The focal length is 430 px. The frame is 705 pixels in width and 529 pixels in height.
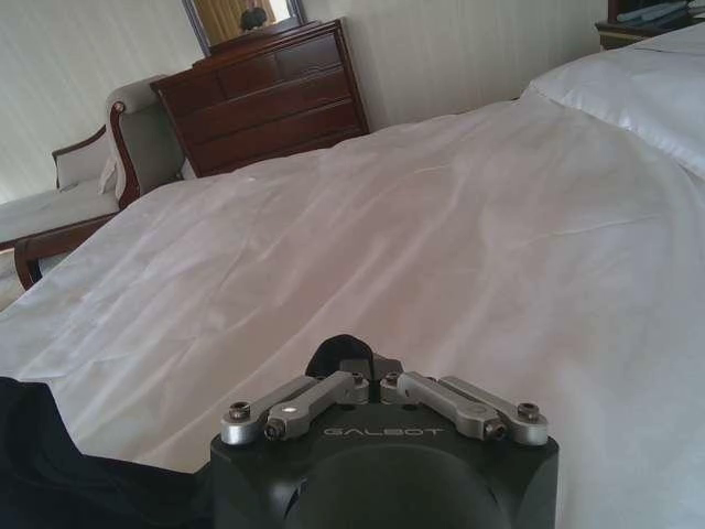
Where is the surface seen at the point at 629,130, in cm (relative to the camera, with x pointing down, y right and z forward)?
(-21.9, 44.8, 67.8)

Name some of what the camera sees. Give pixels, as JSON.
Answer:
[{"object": "cloth", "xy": [339, 353]}]

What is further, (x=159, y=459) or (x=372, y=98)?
(x=372, y=98)

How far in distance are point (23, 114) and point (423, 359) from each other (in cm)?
376.8

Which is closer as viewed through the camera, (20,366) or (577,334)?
(577,334)

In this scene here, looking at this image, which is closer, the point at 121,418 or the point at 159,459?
the point at 159,459

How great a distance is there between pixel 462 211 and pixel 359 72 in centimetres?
252.0

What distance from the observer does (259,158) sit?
8.728 feet

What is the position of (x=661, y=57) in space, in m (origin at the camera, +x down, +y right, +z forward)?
(-0.362, 0.540, 0.735)

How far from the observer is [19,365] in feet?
2.04

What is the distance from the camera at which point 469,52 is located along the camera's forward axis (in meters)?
2.74

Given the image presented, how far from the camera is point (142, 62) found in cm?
285.1

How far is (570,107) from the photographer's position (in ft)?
2.87

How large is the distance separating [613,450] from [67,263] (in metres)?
0.99

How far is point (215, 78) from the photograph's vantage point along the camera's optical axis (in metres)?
2.45

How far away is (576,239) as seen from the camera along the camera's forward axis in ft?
1.55

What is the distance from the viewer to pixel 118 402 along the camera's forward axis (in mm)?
473

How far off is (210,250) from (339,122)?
1985 millimetres
